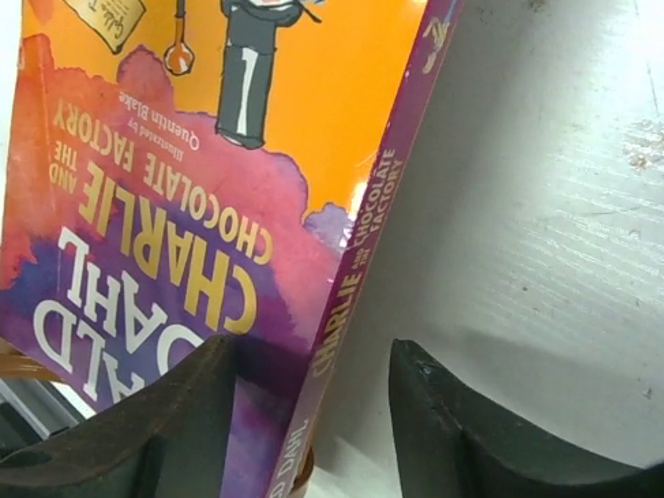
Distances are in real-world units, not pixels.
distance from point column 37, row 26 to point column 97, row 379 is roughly 4.3 inches
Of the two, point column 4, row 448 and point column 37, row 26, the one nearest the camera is point column 37, row 26.
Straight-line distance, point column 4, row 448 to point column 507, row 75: 15.5 inches.
